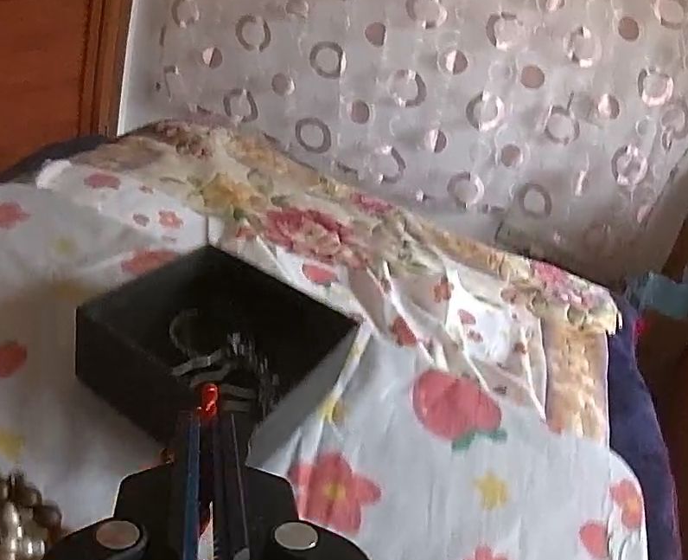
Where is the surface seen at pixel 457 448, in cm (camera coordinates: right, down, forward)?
(8.4, 11.4, 35.5)

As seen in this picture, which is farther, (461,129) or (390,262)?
(461,129)

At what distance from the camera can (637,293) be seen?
1.623 meters

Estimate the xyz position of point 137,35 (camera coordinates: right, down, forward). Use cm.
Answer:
(-85.5, -110.7, 206.4)

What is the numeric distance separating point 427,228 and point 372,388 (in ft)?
3.408

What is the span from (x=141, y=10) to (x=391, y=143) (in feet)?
4.026

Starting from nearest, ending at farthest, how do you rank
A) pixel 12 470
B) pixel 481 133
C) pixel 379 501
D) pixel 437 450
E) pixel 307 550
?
pixel 307 550 → pixel 12 470 → pixel 379 501 → pixel 437 450 → pixel 481 133

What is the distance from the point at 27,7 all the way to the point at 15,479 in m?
1.100

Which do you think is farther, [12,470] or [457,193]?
[457,193]

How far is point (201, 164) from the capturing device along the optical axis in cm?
125.2

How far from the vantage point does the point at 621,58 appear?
1.692 m

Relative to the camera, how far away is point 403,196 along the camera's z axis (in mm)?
2160

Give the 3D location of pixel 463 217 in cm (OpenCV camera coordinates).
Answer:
(49.7, -25.0, 214.1)

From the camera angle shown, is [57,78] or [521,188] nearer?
[57,78]

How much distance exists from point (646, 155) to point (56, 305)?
209.0cm

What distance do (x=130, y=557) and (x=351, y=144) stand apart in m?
2.132

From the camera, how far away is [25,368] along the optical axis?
0.287 metres

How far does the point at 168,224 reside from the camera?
3.307 feet

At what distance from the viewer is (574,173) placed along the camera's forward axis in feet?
6.321

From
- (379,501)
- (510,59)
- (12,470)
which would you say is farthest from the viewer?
(510,59)

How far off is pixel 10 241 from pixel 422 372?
36.5 centimetres

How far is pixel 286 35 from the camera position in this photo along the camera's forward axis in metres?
1.967

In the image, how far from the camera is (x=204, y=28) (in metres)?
2.006
